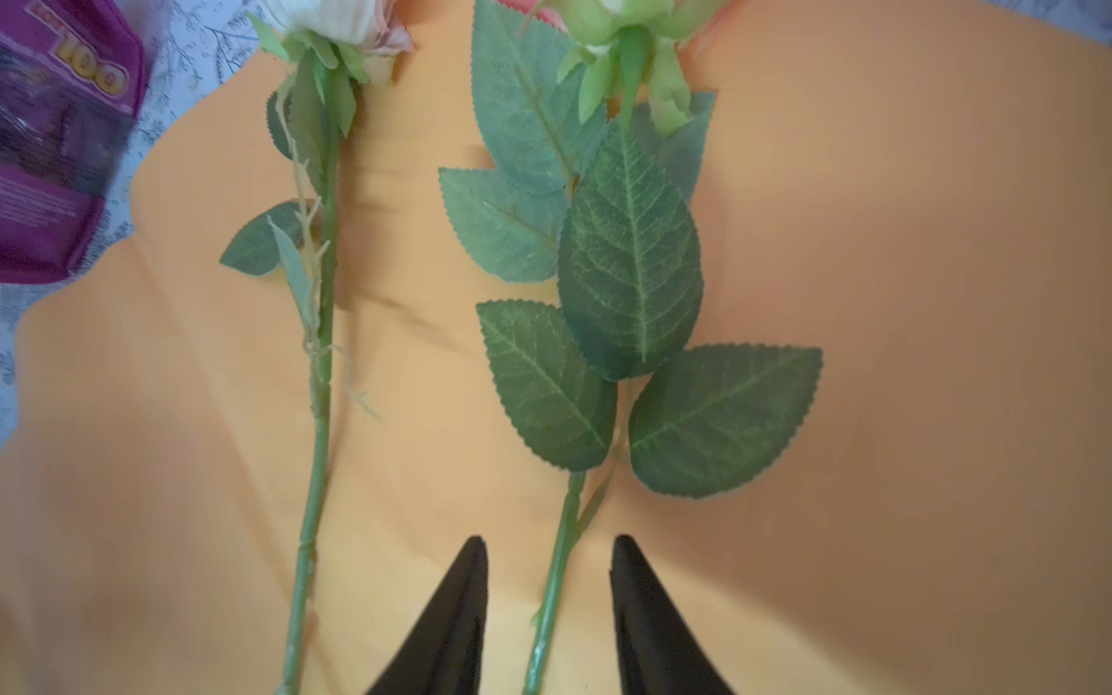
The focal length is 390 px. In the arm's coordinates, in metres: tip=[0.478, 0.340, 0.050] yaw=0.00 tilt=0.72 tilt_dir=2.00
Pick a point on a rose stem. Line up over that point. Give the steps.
Rose stem: pixel (556, 578)
Spot straight below the gripper: (577, 528)
Offset right in the image ~ -0.008 m
Offset up in the image ~ -0.014 m
Image right, in the arm's axes = (cos(yaw), sin(yaw)) = (cos(0.00), sin(0.00)) = (1.000, 0.000)
Image up, in the arm's axes = (-sin(yaw), cos(yaw)) = (0.000, 1.000)
Move = offset right * image right + offset up * image up = -0.008 * (1.000, 0.000) + (-0.014) * (0.000, 1.000) = (-0.008, -0.014) m
New position = tip + move = (0.478, 0.340) + (-0.008, -0.014) = (0.470, 0.326) m
Distance to move = sqrt((-0.008)**2 + (-0.014)**2) = 0.016 m
Lined up to begin with (within 0.02 m)? 0.016 < 0.02, so yes
